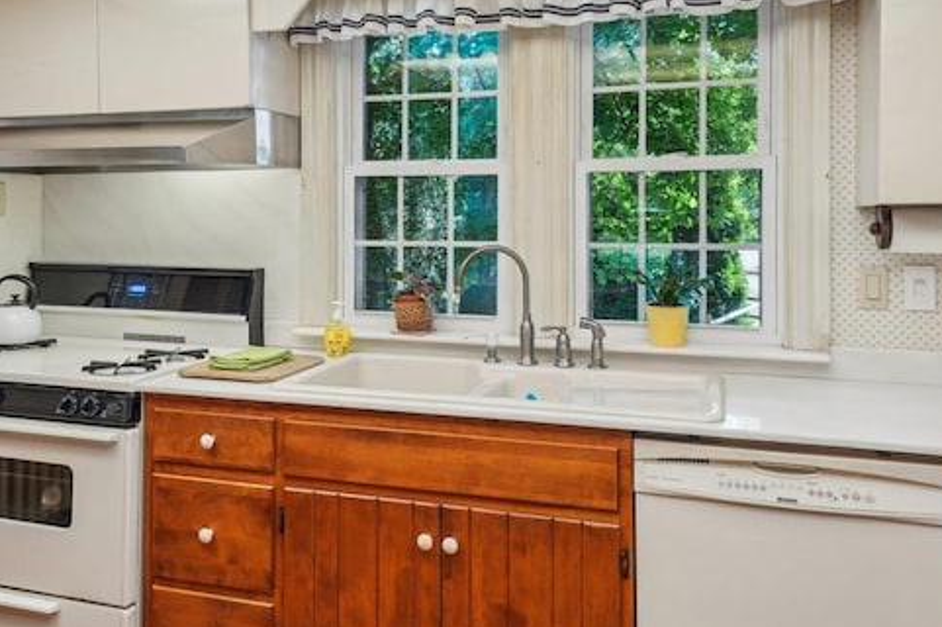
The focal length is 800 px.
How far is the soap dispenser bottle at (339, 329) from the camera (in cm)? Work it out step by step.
Edges: (337, 300), (336, 357)
Physical span ≈ 19.2 cm
Span in the image = √((337 - 336)² + (357 - 300)²) = 57 px
Depth = focal length · physical span / span in the image = 800 · 19.2 / 57 = 269.5 cm
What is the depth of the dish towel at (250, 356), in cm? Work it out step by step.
Edges: (208, 358), (291, 358)
Physical span ≈ 25.2 cm
Span in the image = 291 - 208 = 83 px
Depth = focal length · physical span / span in the image = 800 · 25.2 / 83 = 242.9 cm
